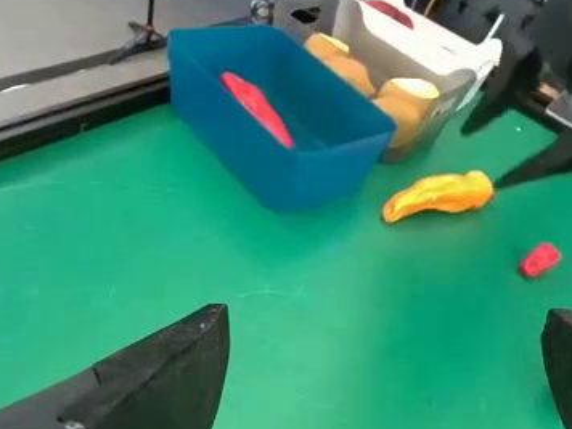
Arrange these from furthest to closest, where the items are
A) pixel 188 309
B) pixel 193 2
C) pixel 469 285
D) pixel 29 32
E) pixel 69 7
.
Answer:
pixel 193 2 > pixel 69 7 > pixel 29 32 > pixel 469 285 > pixel 188 309

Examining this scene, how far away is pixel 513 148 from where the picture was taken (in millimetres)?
626

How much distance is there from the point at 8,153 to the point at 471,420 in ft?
1.213

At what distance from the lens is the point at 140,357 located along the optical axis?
0.276 ft

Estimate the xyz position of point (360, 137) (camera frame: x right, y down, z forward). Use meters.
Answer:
(0.069, -0.070, 0.476)

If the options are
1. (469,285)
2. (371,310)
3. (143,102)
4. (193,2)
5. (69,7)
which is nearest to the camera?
(371,310)

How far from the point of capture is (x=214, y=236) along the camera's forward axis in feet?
1.274

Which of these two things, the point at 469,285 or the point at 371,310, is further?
the point at 469,285

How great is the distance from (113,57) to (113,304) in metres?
1.932

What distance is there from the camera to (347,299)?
0.375 meters

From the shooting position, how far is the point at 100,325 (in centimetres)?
31.1

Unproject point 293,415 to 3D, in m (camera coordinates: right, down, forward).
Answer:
(0.005, 0.117, 0.298)

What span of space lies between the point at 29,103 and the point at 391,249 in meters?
1.630

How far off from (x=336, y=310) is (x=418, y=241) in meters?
0.122

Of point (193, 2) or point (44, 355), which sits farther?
point (193, 2)

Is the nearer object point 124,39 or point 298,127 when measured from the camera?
point 298,127

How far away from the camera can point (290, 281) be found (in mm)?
374

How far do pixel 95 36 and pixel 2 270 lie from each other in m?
2.040

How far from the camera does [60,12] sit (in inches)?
86.68

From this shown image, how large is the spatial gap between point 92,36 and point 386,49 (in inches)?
72.23

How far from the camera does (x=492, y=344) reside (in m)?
0.378

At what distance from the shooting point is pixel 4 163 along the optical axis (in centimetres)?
38.8

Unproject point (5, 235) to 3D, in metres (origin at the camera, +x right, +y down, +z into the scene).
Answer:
(-0.177, 0.014, 0.342)
